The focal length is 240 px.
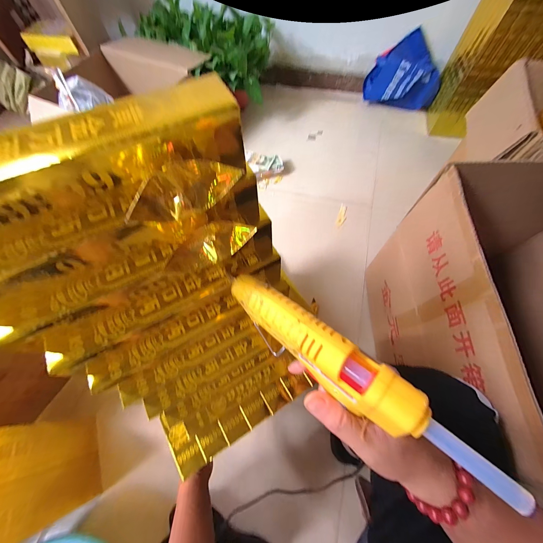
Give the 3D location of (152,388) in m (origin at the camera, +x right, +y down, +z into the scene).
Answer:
(-0.142, 0.140, 0.284)

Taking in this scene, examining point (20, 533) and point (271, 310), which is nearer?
point (271, 310)

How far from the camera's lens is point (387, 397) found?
0.14 metres

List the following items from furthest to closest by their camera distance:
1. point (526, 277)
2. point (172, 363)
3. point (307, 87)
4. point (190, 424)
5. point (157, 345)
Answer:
point (307, 87) → point (526, 277) → point (190, 424) → point (172, 363) → point (157, 345)

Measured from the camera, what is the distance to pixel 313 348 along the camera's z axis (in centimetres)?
17.0

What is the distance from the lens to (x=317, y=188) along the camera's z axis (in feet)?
3.50

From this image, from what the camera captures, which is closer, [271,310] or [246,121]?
[271,310]

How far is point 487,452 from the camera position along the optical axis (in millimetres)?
351

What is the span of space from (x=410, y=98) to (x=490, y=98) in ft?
1.97

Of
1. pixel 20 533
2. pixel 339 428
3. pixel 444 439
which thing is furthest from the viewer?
pixel 20 533

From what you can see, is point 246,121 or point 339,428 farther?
point 246,121

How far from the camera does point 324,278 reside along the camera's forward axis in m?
0.94

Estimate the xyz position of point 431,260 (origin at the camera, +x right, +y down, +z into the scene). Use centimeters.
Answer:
(32.2, -2.3, 48.1)

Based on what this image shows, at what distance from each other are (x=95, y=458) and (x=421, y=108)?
1984 millimetres

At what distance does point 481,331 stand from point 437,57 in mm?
1676

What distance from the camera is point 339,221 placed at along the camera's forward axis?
39.17 inches

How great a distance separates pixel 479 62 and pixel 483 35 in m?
0.09

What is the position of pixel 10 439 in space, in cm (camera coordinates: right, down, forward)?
(-51.7, 33.2, 47.2)

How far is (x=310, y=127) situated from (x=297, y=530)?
1566mm

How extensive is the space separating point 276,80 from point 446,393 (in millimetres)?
1643

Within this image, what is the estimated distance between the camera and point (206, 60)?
1050 millimetres

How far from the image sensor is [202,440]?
1.318 ft

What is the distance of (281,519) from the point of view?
0.59 meters
